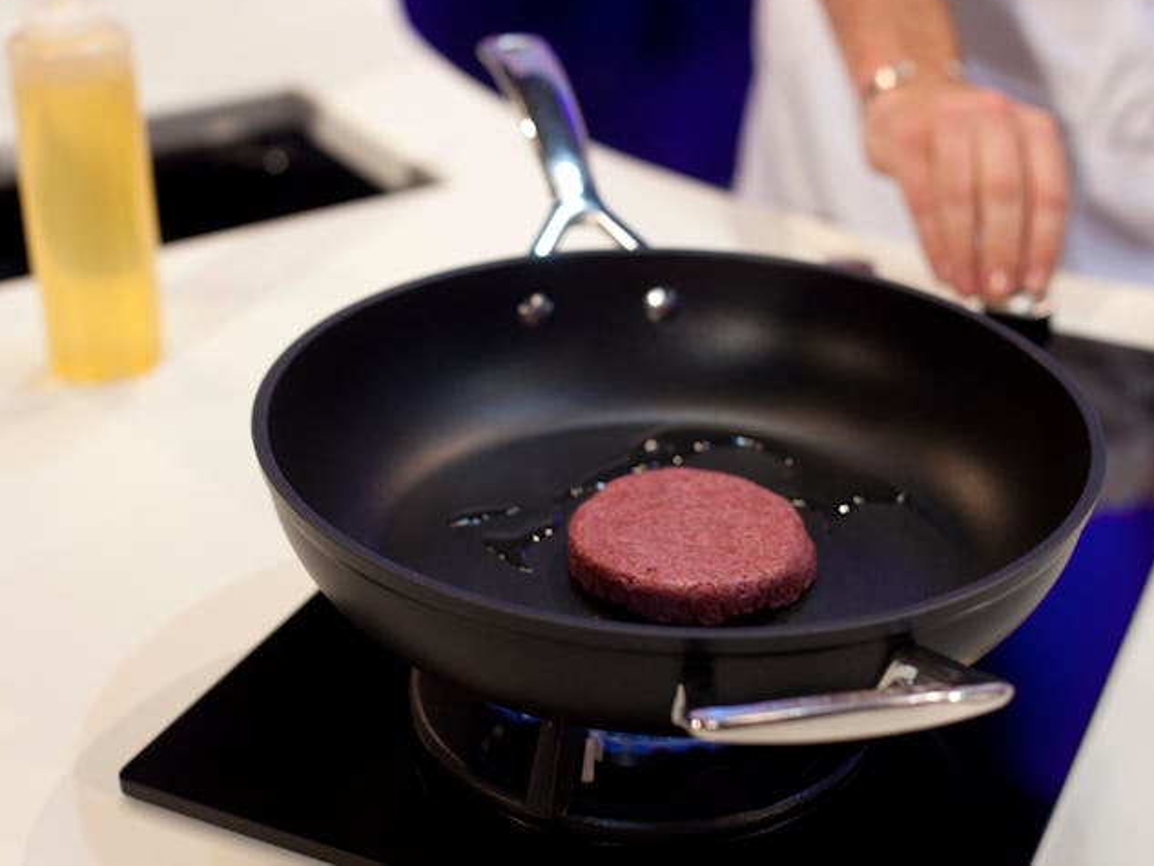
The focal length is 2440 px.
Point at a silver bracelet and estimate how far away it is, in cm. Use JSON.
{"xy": [903, 77], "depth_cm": 132.6}
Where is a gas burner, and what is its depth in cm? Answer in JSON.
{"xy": [618, 773], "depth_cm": 83.5}
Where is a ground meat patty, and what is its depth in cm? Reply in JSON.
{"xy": [690, 546], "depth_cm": 87.1}
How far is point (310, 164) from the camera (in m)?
1.476
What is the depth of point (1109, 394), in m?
1.145
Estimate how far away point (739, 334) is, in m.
1.055
